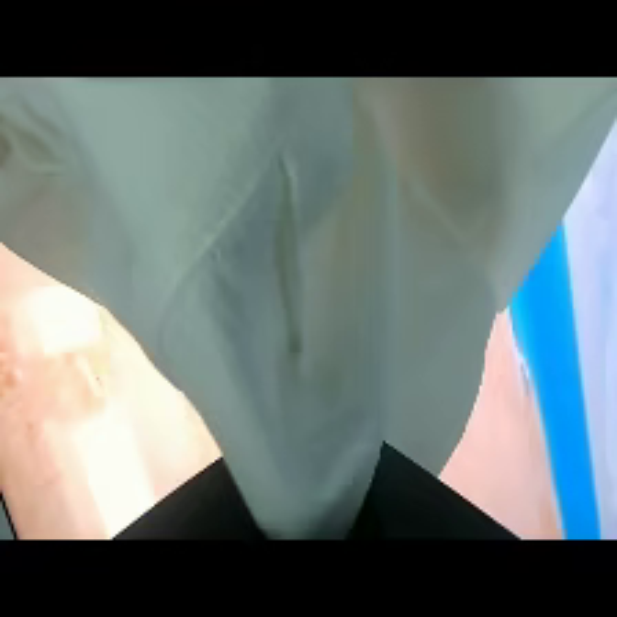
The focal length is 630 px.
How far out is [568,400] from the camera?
39.2cm

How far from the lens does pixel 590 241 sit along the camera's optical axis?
0.362 metres

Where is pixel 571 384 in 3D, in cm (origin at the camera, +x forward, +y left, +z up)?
(38.8, -18.6, -2.6)

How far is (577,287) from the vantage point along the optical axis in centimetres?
36.9

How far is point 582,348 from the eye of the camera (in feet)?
1.245

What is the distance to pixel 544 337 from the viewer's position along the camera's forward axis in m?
0.381

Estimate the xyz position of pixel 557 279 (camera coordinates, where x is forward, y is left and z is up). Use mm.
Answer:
(368, -169, 37)

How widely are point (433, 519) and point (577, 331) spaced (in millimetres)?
308

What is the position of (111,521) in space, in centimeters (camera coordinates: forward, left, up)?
(41.3, 10.2, -11.7)

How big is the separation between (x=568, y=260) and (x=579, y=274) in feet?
0.036

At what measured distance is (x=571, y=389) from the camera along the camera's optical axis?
0.389 metres

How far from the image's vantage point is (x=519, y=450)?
1.353 feet

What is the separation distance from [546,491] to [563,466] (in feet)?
0.070

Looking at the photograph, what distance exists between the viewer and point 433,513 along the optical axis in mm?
115

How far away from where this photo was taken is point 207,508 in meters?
0.116
